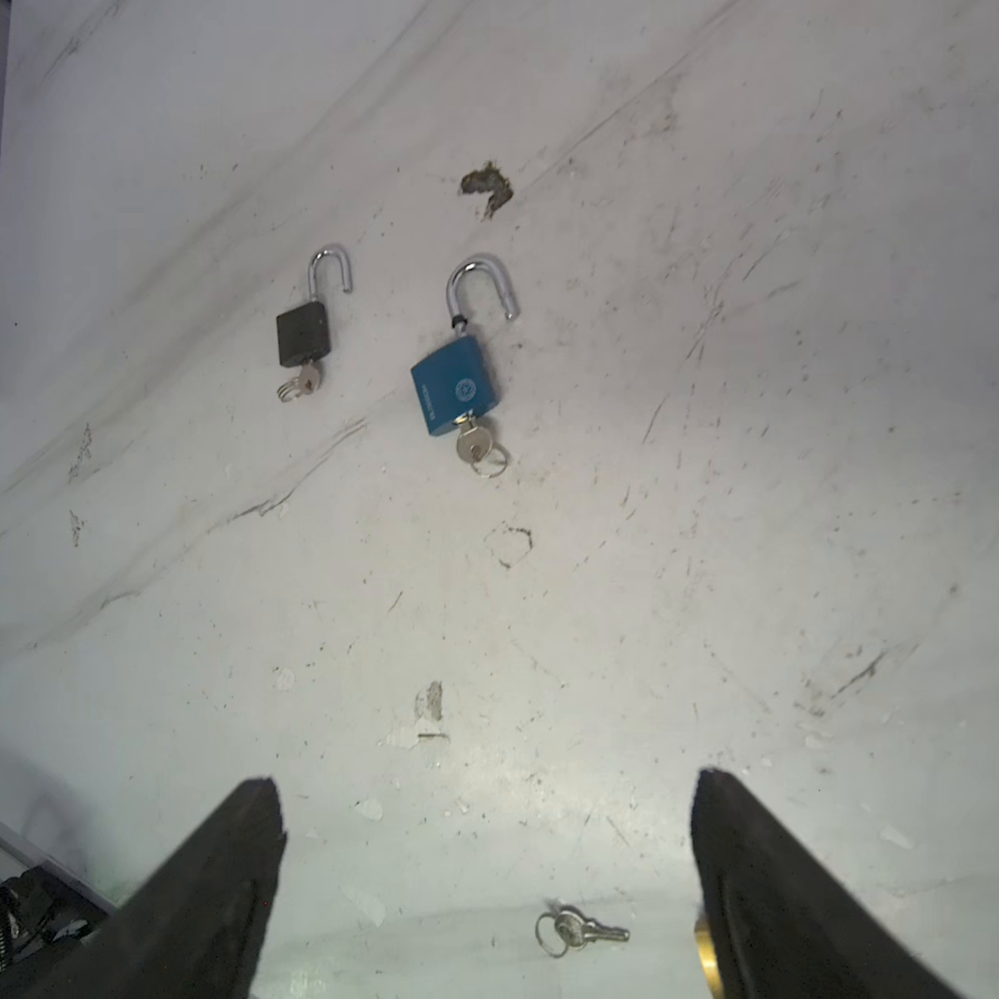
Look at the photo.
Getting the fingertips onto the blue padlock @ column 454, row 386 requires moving 1 cm to the left, 0 cm up and 20 cm forward.
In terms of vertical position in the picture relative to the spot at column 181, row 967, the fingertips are further up.
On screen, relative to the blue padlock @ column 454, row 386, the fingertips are lower.
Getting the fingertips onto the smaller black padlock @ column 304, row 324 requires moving 10 cm to the left, 2 cm up and 27 cm forward.
